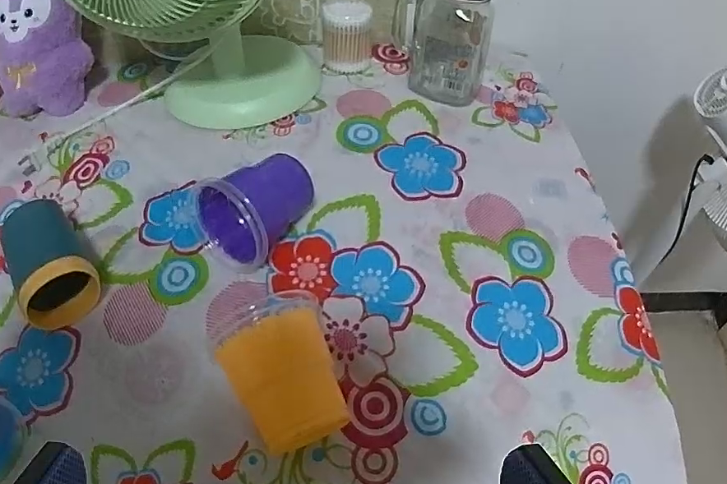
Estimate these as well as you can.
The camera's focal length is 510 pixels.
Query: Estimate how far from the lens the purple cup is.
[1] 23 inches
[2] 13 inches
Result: [2] 13 inches
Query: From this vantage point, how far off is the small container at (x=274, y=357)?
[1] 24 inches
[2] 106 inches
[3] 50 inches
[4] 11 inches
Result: [4] 11 inches
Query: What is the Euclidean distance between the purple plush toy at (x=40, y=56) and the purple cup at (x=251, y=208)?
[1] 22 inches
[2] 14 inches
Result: [2] 14 inches
